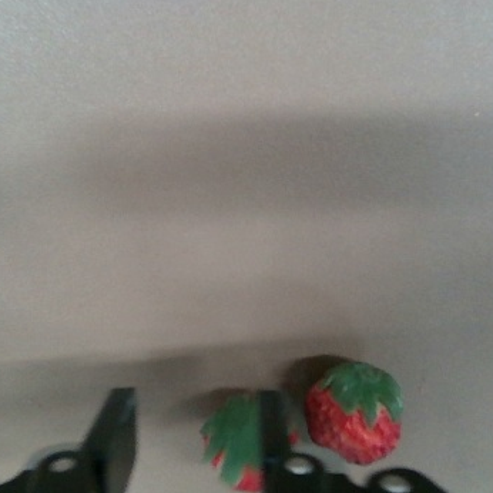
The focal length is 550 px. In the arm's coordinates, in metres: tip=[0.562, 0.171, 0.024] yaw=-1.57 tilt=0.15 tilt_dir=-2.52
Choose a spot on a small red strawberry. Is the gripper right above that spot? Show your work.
Small red strawberry: at (354, 408)
Where the gripper would land: (197, 378)
Gap right in the picture ≈ 0.049 m
Gap up in the picture ≈ -0.001 m
Picture right, in the arm's axes = (cos(yaw), sin(yaw)) = (cos(-1.57), sin(-1.57)) = (0.001, -1.000)
Picture up, in the arm's axes = (-sin(yaw), cos(yaw)) = (1.000, 0.001)
Move = gap right × picture right + gap up × picture up = 0.049 × (0.001, -1.000) + (-0.001) × (1.000, 0.001) = (-0.001, -0.049) m
Target = tip + move = (0.562, 0.171) + (-0.001, -0.049) = (0.561, 0.122) m
Distance to move = √((-0.001)² + (-0.049)²) = 0.049 m
Lined up (within 0.02 m)? 0.049 ≥ 0.02, so no
